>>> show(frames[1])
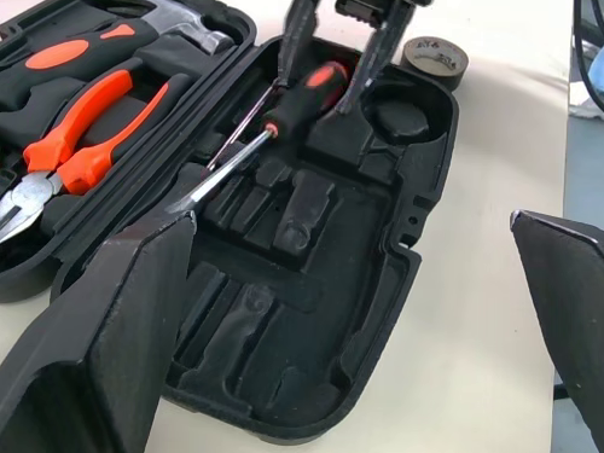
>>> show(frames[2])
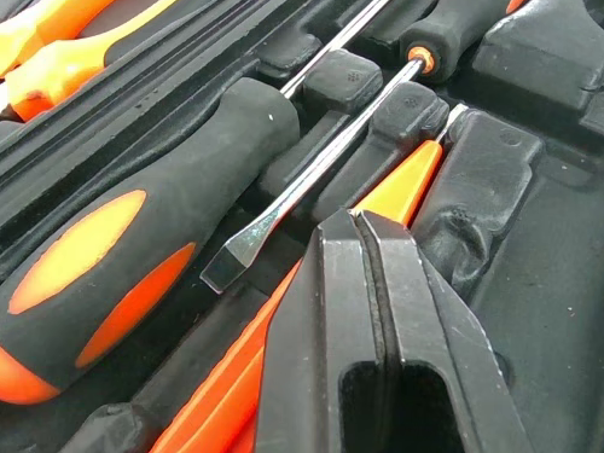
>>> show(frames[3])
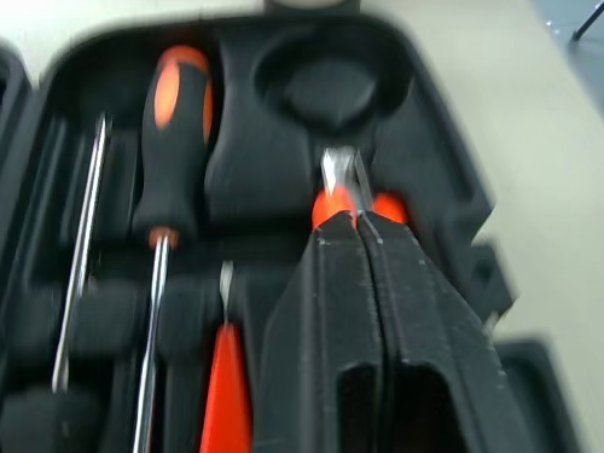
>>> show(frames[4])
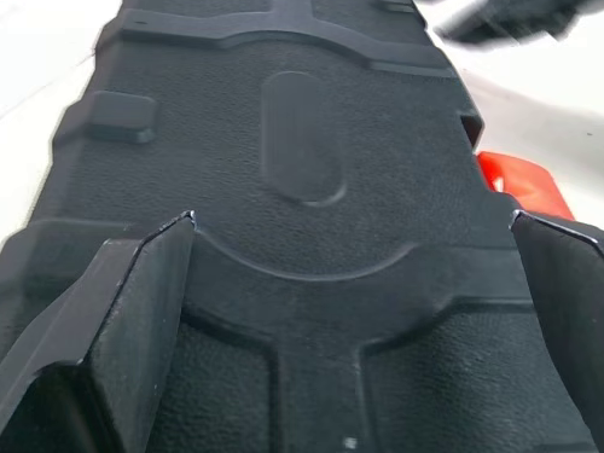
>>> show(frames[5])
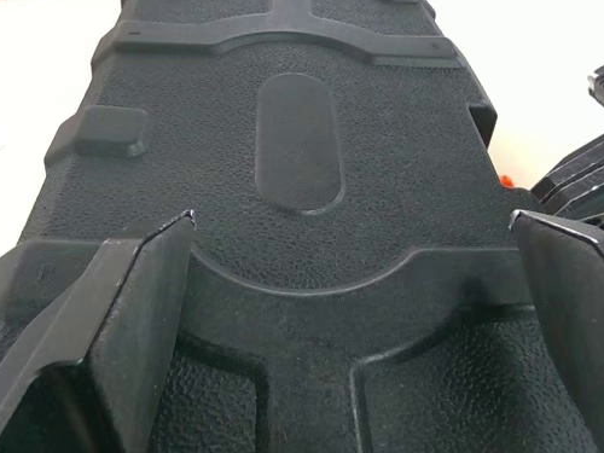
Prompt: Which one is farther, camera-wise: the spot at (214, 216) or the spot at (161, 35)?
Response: The spot at (161, 35)

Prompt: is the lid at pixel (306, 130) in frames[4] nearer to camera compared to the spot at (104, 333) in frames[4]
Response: No

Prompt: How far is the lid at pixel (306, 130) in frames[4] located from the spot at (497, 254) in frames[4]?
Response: 6.4 cm

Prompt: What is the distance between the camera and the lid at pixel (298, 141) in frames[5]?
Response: 13.2 cm

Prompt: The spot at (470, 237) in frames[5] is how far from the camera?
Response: 11.5 cm

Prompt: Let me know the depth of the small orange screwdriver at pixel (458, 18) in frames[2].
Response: 14.0 cm

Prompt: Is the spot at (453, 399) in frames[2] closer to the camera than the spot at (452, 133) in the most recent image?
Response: Yes

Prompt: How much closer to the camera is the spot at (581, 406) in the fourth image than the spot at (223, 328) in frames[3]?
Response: 5.1 cm

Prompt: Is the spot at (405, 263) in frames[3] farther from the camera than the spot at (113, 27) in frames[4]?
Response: No

